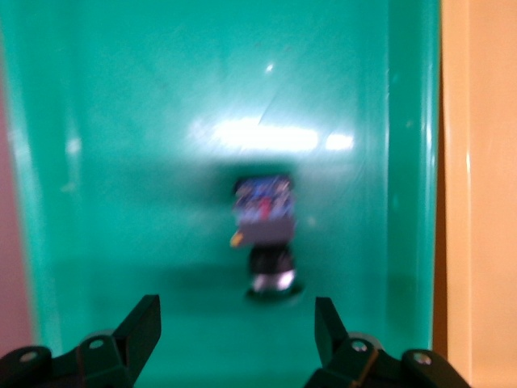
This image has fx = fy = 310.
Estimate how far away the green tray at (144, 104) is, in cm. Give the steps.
Physical span ≈ 24.9 cm
Edges: (18, 194), (435, 194)
Apparent span = 435 − 18 = 417 px
Distance from the camera = focal length × physical span ÷ apparent span = 310 × 24.9 ÷ 417 = 18.5 cm
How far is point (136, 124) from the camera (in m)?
0.20
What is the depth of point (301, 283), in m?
0.22
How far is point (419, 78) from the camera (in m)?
0.18
